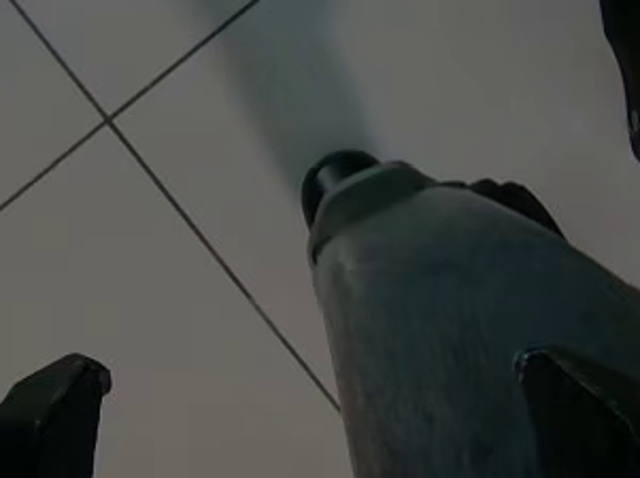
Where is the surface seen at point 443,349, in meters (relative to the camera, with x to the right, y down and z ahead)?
(0.022, 0.020, 0.157)

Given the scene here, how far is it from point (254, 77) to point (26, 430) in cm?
52.6

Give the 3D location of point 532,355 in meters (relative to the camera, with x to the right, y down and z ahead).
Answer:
(0.026, 0.015, 0.111)

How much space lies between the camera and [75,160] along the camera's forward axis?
0.598 meters

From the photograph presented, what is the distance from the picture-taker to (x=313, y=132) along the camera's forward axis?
1.993ft

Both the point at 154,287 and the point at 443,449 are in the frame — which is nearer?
the point at 443,449

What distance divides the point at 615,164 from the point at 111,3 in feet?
1.194

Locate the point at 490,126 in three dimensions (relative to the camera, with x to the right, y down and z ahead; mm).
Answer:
(116, -77, 616)

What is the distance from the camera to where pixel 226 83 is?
1.946 ft

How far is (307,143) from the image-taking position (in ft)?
1.998

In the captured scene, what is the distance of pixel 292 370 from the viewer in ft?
2.145

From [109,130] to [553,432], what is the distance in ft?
1.732

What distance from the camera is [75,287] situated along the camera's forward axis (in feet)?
2.043

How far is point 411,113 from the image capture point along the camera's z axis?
60.9 cm

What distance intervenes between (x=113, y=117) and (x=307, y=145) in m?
0.135

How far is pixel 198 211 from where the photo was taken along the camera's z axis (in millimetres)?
616

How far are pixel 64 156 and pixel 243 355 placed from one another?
0.645ft

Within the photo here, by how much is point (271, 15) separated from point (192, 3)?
0.053 metres

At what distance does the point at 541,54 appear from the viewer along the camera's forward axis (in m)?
0.607

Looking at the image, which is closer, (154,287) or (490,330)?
(490,330)
